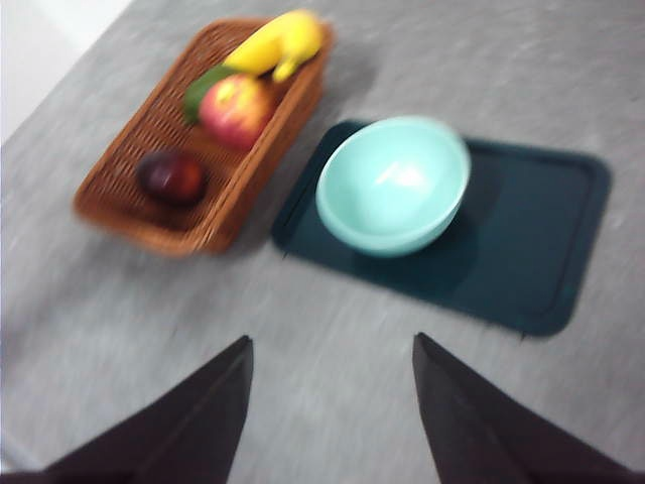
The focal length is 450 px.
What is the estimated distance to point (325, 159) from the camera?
18.70 inches

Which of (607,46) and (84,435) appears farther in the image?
(607,46)

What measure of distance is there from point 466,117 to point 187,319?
33.2 centimetres

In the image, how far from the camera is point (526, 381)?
31.5 cm

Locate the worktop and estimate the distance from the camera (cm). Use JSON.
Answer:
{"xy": [333, 303], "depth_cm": 39.2}

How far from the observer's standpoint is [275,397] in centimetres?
36.5

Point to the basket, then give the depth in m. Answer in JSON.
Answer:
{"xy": [150, 126], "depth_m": 0.524}

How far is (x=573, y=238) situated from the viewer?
0.351m

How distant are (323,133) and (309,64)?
0.073 meters

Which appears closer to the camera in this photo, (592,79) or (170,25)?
(592,79)

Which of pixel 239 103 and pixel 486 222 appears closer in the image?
pixel 486 222

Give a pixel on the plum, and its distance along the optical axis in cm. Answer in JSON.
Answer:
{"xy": [171, 176], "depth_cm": 45.7}

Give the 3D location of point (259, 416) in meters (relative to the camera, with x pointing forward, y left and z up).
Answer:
(0.361, 0.056, -0.140)

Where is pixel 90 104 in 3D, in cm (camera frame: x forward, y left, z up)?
(68.3, 35.9, 20.4)

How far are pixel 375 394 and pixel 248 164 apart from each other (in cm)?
23.0

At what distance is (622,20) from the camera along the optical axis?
17.62 inches

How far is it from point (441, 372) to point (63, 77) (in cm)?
85.8

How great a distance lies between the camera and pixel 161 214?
1.645ft

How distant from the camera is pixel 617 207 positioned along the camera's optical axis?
35.7 centimetres

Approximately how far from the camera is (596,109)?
1.335 ft
